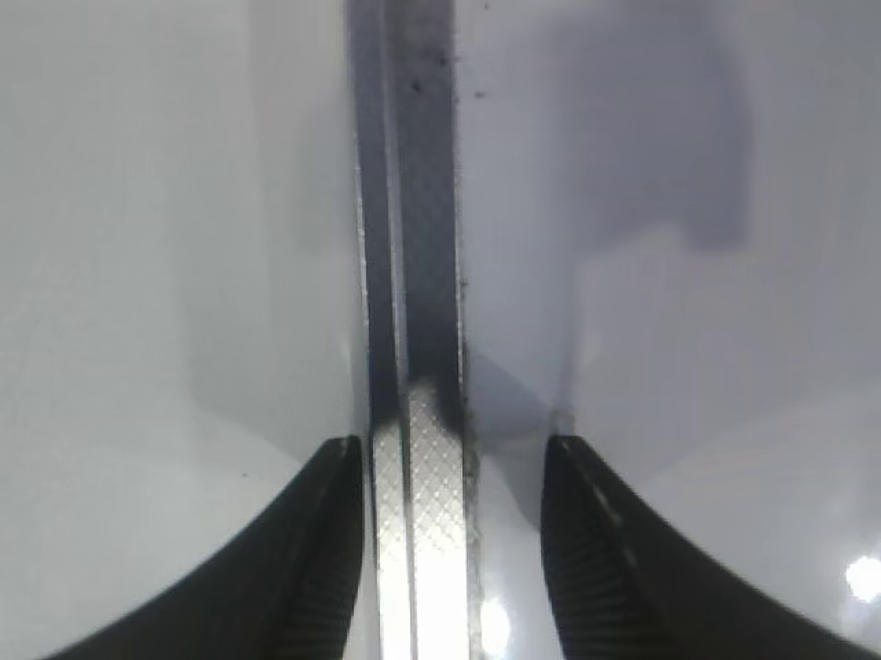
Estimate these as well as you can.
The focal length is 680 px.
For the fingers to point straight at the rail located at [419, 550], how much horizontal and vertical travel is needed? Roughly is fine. 1 centimetre left, 1 centimetre down
